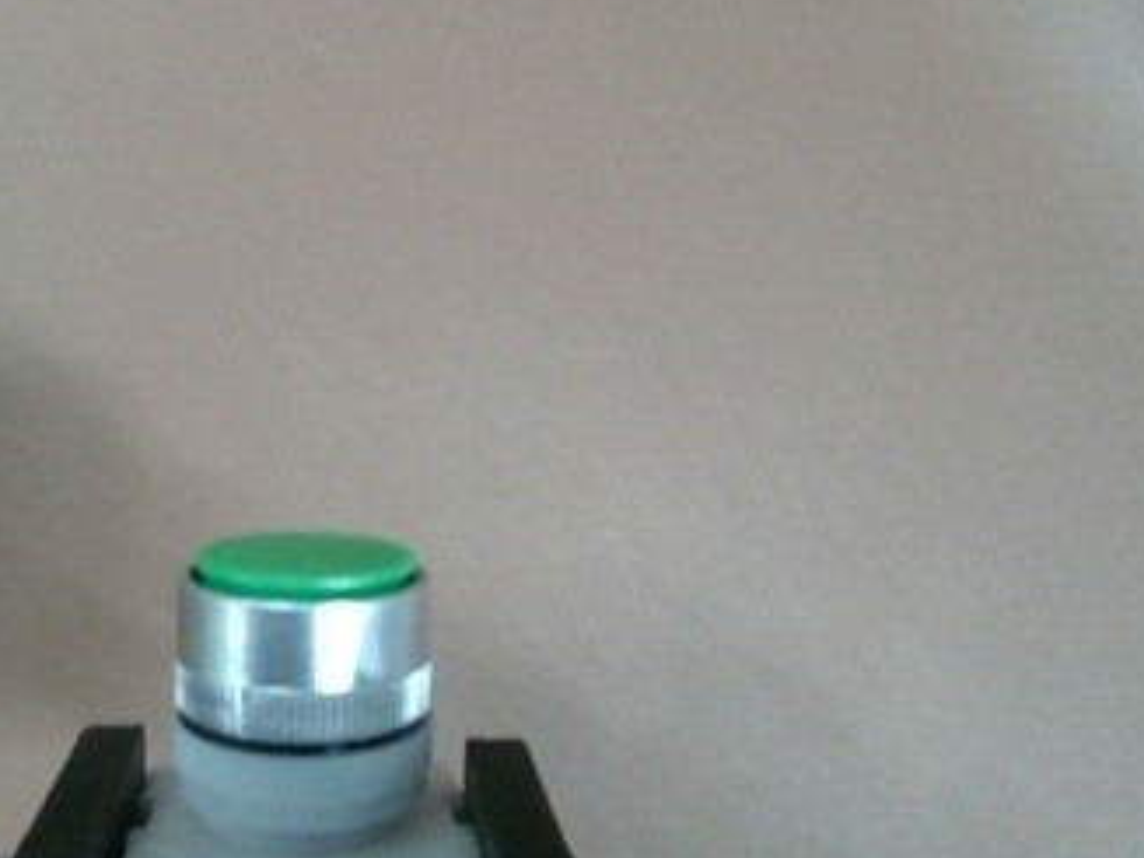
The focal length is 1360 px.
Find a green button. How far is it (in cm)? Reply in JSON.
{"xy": [253, 565], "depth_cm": 13.8}
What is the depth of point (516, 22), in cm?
24.8
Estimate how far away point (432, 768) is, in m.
0.154
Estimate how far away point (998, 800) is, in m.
0.272
